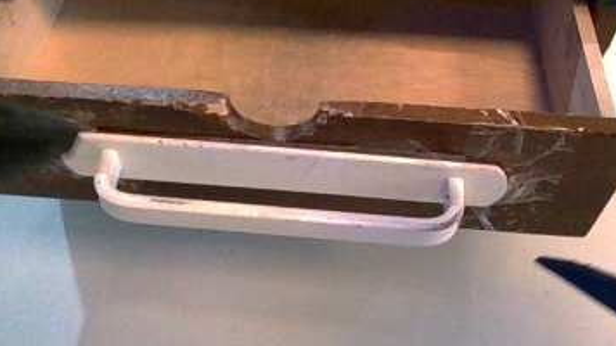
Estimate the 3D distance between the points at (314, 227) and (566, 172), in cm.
12.1
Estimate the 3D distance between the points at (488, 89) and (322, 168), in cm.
14.8
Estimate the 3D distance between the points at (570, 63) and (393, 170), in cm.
13.2
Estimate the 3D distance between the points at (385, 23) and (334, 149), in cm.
15.6
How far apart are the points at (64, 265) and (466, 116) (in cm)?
32.5
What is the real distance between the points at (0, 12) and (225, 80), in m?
0.128
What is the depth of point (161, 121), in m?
0.303
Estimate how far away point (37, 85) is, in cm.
30.2
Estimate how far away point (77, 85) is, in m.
0.303
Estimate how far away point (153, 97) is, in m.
0.299
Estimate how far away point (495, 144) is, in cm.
30.2
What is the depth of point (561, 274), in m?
0.217
